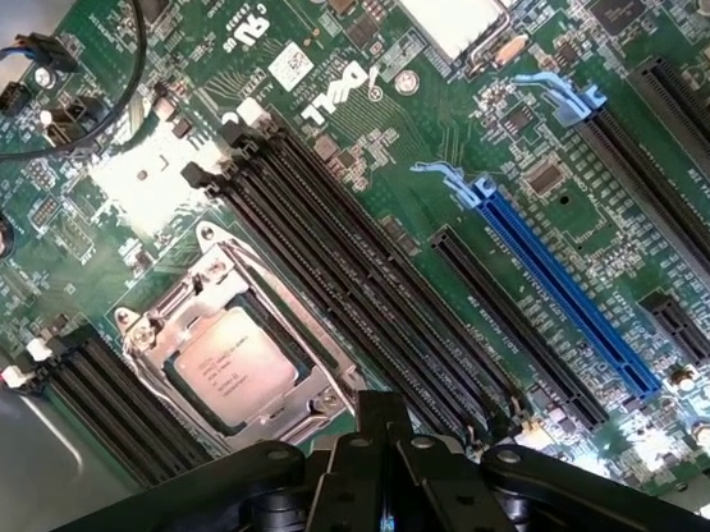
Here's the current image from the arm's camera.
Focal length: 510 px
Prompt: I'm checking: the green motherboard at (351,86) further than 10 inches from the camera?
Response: no

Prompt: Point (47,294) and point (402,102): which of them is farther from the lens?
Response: point (47,294)

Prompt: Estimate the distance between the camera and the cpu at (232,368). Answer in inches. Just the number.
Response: 7.9

